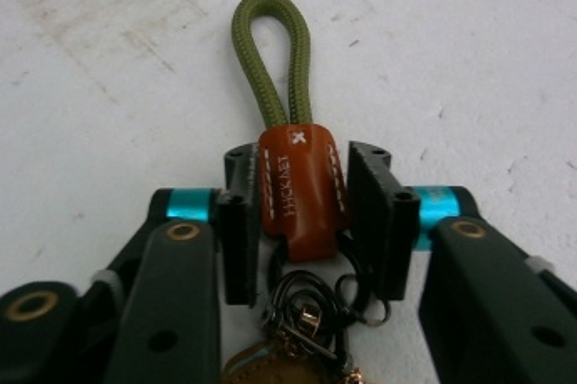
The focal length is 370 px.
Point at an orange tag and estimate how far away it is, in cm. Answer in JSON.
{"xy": [302, 190], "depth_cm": 9.0}
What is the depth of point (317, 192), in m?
0.090
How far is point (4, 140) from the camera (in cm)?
11.5
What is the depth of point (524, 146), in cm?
11.8
